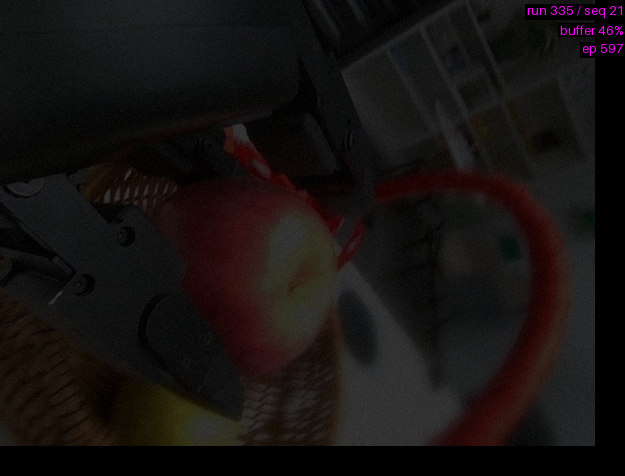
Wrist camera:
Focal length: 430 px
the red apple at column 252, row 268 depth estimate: 5 inches.
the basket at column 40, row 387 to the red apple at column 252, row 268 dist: 3 inches.
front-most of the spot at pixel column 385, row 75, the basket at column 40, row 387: The basket at column 40, row 387.
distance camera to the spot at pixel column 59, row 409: 5 inches.
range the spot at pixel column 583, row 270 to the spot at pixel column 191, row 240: 129 inches.
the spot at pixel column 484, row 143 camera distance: 145 inches.
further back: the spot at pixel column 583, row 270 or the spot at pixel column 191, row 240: The spot at pixel column 583, row 270.
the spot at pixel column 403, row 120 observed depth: 149 inches.
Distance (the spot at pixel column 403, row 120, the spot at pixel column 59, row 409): 154 inches.
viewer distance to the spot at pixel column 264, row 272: 5 inches.
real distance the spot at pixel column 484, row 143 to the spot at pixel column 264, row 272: 156 inches.
